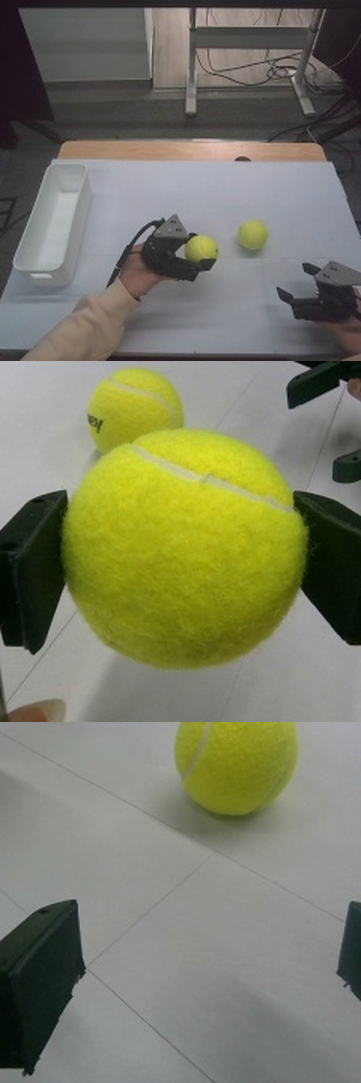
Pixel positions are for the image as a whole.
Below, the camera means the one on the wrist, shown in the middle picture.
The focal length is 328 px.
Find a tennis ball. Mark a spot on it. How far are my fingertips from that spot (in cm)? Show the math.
Where the fingertips would meet: at (186, 547), depth: about 11.2 cm
Tennis ball: at (185, 548), depth: about 7.6 cm
Forward = object depth - fingertip depth = 7.6 - 11.2 = -3.6 cm
Right of the fingertips: about -0.3 cm
Down from the fingertips: about 0.0 cm
Distance = sqrt(forward^2 + right^2 + down^2) = sqrt((-3.6)^2 + (-0.3)^2 + 0.0^2) = 3.6 cm
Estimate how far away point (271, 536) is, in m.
0.081
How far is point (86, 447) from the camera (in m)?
0.253
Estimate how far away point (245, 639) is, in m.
0.085
